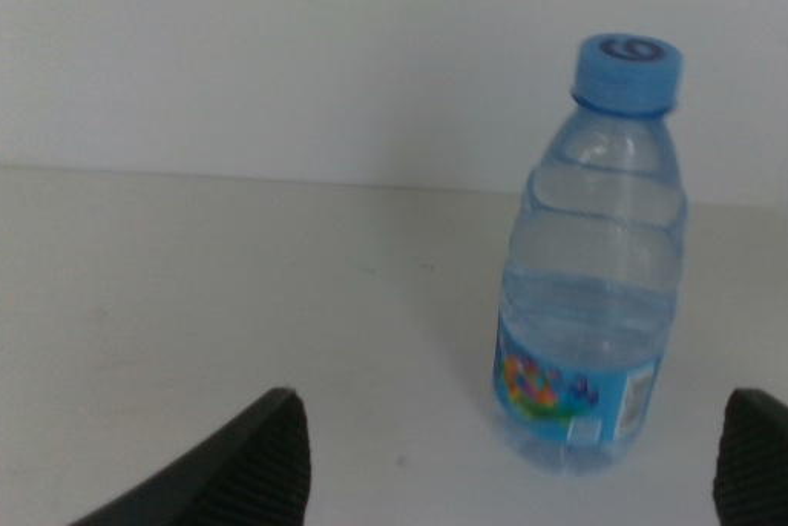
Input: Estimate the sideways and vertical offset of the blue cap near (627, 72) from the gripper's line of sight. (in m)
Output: 0.035 metres to the right and 0.049 metres up, then it's aligned.
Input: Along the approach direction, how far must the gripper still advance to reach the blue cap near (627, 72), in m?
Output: 0.103 metres.
